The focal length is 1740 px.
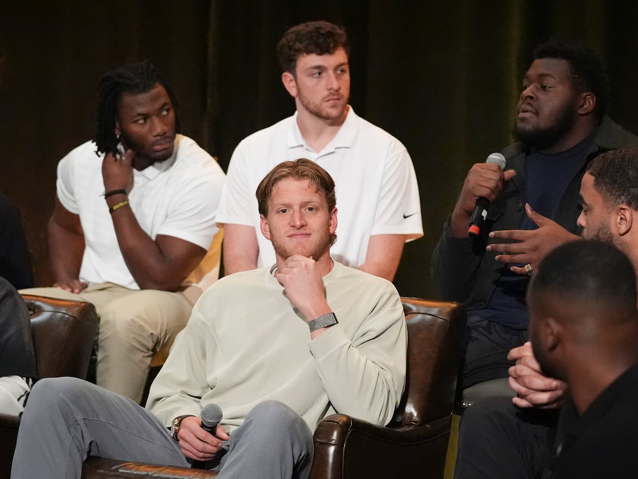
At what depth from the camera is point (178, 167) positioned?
292 inches

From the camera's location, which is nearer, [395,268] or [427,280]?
[395,268]

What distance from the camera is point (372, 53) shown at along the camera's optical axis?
26.6 feet

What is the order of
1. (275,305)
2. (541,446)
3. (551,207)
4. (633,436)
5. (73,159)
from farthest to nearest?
(73,159) > (551,207) > (275,305) > (541,446) > (633,436)

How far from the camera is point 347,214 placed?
6.64 metres

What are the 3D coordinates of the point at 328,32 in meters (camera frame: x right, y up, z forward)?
(0.04, 0.83, 6.93)

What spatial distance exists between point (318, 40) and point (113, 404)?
2.57 metres

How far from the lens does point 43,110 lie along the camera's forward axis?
981cm

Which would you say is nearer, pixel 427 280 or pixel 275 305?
pixel 275 305

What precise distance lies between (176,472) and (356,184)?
248 centimetres

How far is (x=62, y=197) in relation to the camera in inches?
311

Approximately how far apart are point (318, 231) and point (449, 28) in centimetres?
302

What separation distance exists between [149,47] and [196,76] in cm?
38

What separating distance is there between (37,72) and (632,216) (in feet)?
19.1

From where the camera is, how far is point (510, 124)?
7.77 meters

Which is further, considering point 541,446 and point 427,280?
point 427,280

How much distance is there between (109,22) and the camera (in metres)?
9.53

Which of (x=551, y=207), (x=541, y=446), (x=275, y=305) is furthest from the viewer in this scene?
(x=551, y=207)

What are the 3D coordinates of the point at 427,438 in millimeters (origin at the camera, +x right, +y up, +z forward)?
(314, -576, 5024)

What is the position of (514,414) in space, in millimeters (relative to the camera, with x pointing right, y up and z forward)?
(487, -436, 4329)

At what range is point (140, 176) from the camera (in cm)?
746

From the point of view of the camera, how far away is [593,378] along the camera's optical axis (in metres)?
3.18

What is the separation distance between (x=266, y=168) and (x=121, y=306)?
798 millimetres
